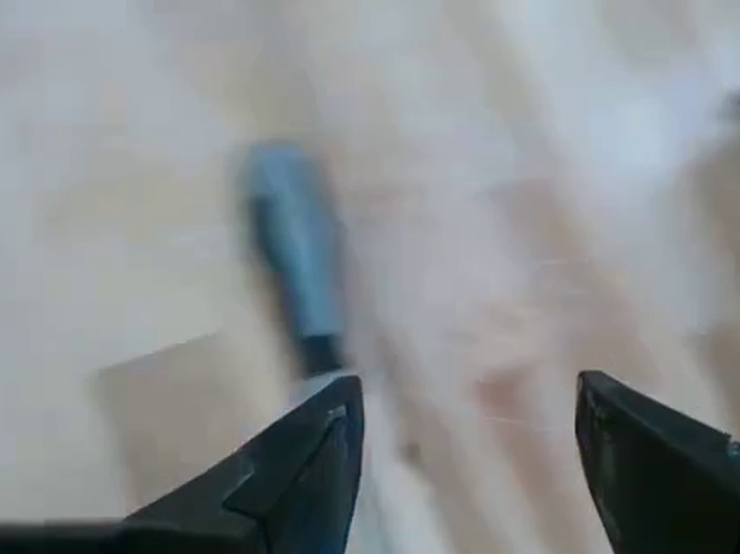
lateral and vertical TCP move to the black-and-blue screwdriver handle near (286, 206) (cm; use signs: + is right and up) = [-6, 1]
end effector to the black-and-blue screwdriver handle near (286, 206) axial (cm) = 12
